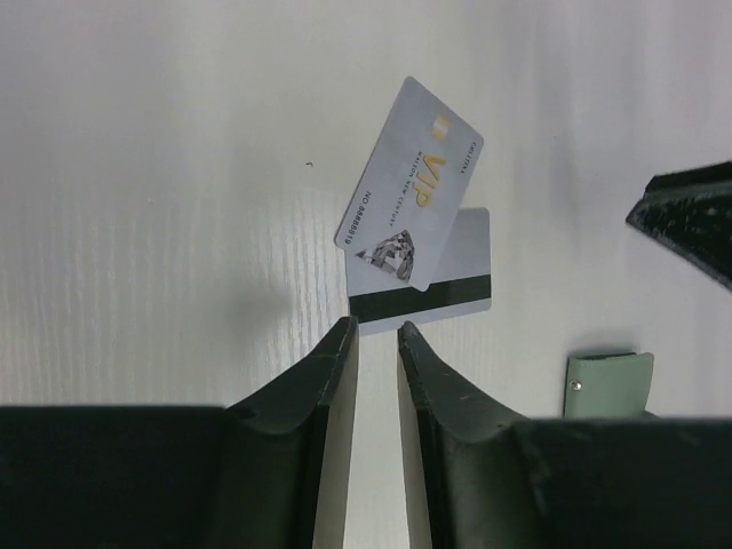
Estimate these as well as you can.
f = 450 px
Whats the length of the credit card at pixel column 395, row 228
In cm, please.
8.5 centimetres
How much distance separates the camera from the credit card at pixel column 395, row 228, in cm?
20.3 centimetres
